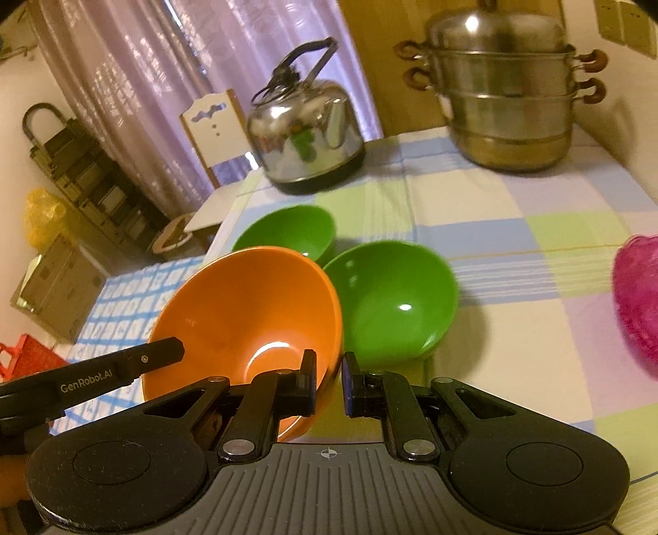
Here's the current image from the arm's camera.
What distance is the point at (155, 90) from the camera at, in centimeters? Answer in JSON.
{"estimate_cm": 130.4}
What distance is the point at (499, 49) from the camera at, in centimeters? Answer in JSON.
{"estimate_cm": 28.4}
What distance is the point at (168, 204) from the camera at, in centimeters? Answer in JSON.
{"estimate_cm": 200.6}
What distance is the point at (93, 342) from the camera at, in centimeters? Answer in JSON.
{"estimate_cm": 105.7}
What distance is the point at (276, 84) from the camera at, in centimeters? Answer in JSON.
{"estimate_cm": 51.9}
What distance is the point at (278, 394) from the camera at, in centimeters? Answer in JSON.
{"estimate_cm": 8.5}
